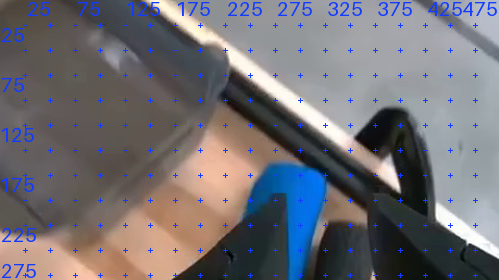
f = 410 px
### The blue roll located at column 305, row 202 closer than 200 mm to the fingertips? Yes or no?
yes

